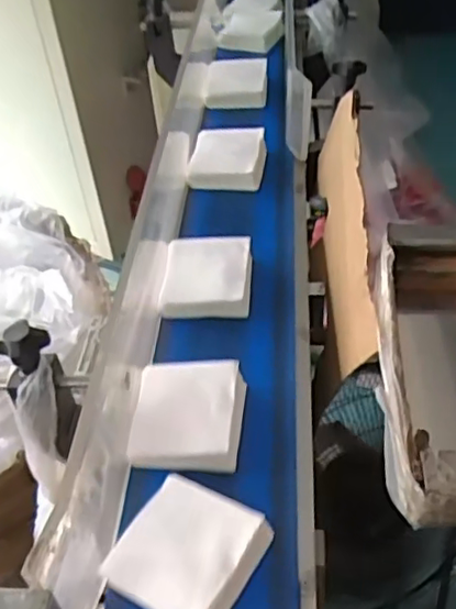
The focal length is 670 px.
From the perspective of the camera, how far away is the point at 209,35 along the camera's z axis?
1.253 meters

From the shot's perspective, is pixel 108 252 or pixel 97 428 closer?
pixel 97 428

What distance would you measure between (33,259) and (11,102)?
3.002 ft

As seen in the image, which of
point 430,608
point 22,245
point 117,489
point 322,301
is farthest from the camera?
point 430,608

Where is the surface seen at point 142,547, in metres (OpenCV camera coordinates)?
(-0.064, 0.182, 0.499)

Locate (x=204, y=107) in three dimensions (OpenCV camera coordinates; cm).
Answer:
(-3.4, -29.6, 103.8)

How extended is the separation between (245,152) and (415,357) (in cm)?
63.2

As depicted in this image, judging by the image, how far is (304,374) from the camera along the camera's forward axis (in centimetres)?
65.7

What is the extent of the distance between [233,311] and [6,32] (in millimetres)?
1288

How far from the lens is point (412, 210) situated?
1819 millimetres

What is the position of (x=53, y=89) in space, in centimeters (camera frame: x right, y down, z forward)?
(-41.8, -51.4, 168.3)

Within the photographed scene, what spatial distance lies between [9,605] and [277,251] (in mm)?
511

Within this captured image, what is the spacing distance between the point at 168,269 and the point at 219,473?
0.845ft

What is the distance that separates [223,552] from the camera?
19.26 inches

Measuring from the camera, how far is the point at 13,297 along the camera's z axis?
0.959 meters

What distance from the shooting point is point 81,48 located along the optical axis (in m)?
1.639

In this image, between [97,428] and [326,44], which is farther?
[326,44]

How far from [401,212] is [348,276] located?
1179mm

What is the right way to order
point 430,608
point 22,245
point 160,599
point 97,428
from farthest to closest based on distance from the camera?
1. point 430,608
2. point 22,245
3. point 97,428
4. point 160,599

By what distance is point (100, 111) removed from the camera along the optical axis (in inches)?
69.55

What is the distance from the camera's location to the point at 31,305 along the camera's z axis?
3.031ft

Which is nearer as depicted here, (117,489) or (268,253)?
(117,489)

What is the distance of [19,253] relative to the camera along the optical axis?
1057 mm
